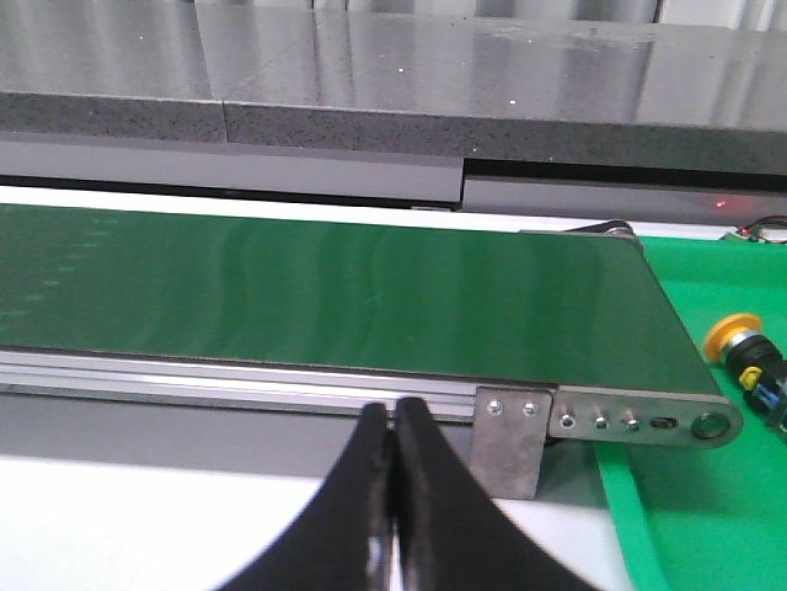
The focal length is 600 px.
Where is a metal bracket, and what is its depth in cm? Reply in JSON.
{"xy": [512, 418], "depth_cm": 27.4}
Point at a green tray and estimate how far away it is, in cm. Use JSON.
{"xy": [701, 517], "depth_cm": 28.9}
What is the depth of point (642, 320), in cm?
31.4
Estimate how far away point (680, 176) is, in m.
0.560
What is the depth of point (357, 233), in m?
0.387
